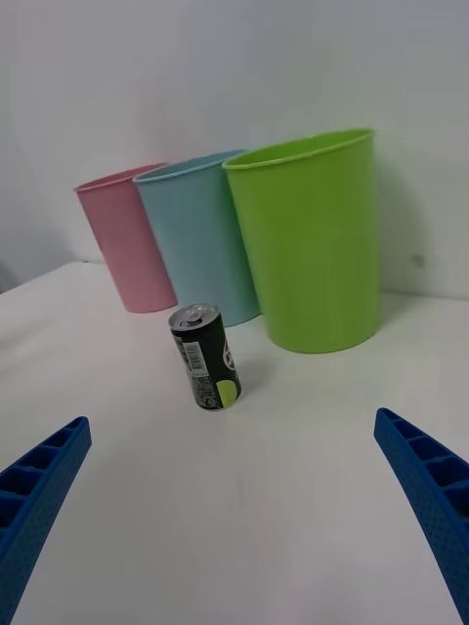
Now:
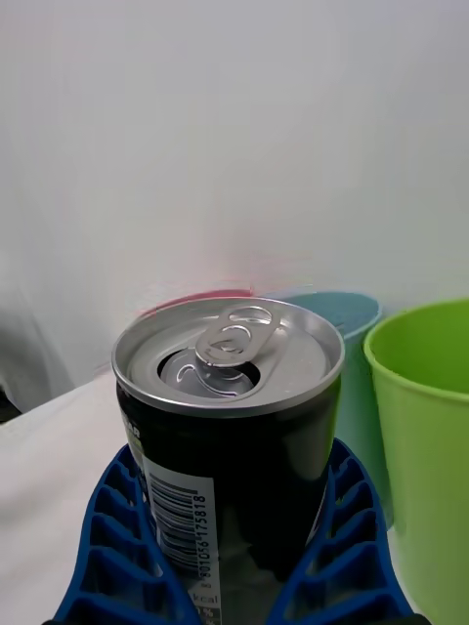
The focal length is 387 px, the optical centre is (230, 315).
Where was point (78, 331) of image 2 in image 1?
[28, 238]
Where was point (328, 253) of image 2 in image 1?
[219, 122]
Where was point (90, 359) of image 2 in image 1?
[42, 264]
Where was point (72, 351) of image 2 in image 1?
[24, 260]
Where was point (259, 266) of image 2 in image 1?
[173, 142]
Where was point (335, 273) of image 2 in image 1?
[226, 139]
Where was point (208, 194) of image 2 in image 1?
[128, 82]
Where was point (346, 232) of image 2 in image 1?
[229, 103]
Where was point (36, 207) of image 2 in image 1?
out of view
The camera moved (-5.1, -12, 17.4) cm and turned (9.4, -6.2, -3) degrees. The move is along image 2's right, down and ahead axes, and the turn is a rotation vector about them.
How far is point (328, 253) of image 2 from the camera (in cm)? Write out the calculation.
Match in image 1: (219, 122)
Lens distortion: small
Without the rotation = (219, 122) rotated by (-9.4, 6.2, 3) degrees = (268, 196)
Disparity in x = 268 - 328 = -60 px
Pixels from centre = 268 - 230 = 38 px
Depth = (focal length × move right - pixels from centre × move ahead) / disparity = (387 × (-5.1) - 38 × 17.4) / (-60) = (-1973.7 - 661.2) / (-60) = -2634.9 / (-60) = 43.9 cm
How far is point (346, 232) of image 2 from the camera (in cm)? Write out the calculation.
Match in image 1: (229, 103)
Lens distortion: small
Without the rotation = (229, 103) rotated by (-9.4, 6.2, 3) degrees = (279, 180)
Disparity in x = 279 - 346 = -67 px
Pixels from centre = 279 - 230 = 49 px
Depth = (focal length × move right - pixels from centre × move ahead) / disparity = (387 × (-5.1) - 49 × 17.4) / (-67) = (-1973.7 - 852.6) / (-67) = -2826.3 / (-67) = 42.2 cm
